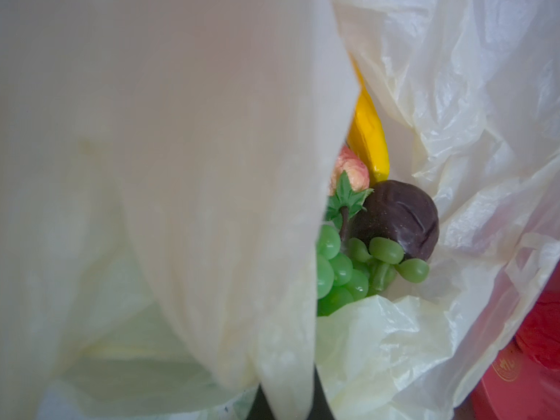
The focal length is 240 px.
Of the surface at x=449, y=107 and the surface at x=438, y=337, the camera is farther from the surface at x=449, y=107.
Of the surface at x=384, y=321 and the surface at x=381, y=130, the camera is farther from the surface at x=381, y=130.
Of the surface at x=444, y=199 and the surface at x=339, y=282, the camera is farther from the surface at x=444, y=199.
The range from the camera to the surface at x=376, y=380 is 10.3 centimetres.
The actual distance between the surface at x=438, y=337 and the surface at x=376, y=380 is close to 4.0 centimetres.
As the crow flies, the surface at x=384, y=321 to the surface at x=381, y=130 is 12.0 centimetres.
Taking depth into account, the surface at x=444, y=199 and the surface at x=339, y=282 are 12.2 centimetres apart.
